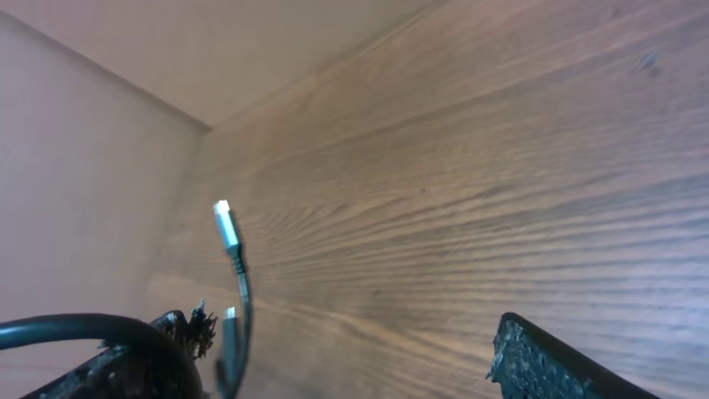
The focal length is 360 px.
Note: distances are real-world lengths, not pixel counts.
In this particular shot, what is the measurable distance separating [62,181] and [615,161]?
95.1 centimetres

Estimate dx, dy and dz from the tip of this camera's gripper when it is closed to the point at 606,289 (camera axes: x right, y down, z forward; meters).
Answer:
(0.149, 0.019, 0.114)

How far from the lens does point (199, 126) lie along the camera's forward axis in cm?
94.6

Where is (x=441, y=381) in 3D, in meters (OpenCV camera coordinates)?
(0.065, 0.134, 0.260)

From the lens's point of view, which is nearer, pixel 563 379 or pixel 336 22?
pixel 563 379

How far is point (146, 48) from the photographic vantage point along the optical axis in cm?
68.2

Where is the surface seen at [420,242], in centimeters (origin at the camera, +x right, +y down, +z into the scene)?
(6.1, 3.9, 31.8)

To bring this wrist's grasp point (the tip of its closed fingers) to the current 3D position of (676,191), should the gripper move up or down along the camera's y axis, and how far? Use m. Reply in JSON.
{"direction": "up", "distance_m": 0.038}

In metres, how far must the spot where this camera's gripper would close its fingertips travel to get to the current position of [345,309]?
0.27

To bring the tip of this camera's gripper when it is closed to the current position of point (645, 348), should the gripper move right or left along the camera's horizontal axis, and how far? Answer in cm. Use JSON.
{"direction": "right", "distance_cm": 15.5}

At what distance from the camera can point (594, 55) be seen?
26.4 cm

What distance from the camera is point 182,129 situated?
935mm

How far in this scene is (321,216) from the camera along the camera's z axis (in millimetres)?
441

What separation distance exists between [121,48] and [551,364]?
86.4cm

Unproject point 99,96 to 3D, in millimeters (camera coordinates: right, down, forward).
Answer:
(-582, -231, 820)

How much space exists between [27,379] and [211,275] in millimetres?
456

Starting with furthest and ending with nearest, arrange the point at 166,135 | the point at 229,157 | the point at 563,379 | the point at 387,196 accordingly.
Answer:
the point at 166,135 > the point at 229,157 > the point at 387,196 > the point at 563,379

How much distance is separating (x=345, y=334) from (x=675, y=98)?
0.31 metres

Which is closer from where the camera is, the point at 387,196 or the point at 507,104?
the point at 507,104

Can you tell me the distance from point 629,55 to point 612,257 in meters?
0.14

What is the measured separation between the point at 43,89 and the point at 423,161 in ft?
2.81

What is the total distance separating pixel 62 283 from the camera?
0.74m

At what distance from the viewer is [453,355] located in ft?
0.85

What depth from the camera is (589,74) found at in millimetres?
262

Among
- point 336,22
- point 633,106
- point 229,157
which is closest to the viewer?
point 633,106

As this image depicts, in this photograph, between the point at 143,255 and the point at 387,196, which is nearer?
the point at 387,196

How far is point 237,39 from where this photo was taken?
591mm
